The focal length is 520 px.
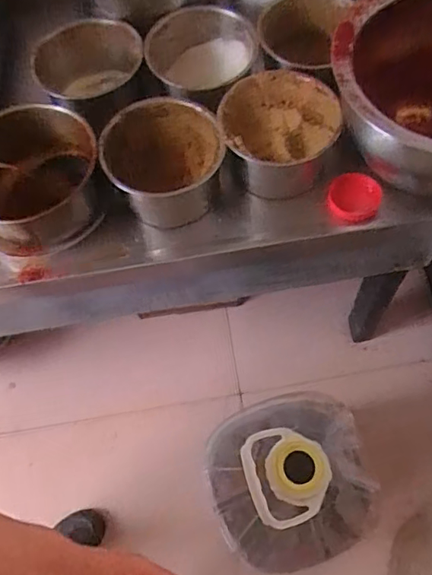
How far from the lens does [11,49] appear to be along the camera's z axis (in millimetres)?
620

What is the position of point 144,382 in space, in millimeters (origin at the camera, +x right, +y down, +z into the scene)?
(-167, 225, 1238)

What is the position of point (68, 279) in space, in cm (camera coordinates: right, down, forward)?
(-18.8, -1.1, 67.5)

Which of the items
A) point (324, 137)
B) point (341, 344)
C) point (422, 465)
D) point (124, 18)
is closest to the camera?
point (324, 137)

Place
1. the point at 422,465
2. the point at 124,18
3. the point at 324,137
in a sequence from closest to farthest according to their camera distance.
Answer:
the point at 324,137 < the point at 124,18 < the point at 422,465

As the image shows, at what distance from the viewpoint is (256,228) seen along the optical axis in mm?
674

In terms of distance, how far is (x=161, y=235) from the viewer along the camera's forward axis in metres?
0.681

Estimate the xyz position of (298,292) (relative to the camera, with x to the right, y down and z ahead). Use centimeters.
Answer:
(19.6, 1.1, 122.4)

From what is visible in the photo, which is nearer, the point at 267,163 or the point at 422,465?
the point at 267,163

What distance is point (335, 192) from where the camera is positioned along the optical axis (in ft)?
2.137

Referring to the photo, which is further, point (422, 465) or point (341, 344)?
point (341, 344)

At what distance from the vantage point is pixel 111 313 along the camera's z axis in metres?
0.798

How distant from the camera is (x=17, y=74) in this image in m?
0.637

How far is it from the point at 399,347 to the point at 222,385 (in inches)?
16.31

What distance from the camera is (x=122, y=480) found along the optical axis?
1.194 metres

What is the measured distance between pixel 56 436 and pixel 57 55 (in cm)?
83.7

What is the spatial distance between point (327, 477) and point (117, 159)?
0.484 m

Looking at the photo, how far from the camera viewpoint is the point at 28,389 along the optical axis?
1259 millimetres

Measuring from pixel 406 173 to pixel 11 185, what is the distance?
49.6 centimetres

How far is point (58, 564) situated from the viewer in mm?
390

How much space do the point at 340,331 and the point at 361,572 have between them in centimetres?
49.3

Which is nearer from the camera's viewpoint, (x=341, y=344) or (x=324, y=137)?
(x=324, y=137)

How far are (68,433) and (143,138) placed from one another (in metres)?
0.798
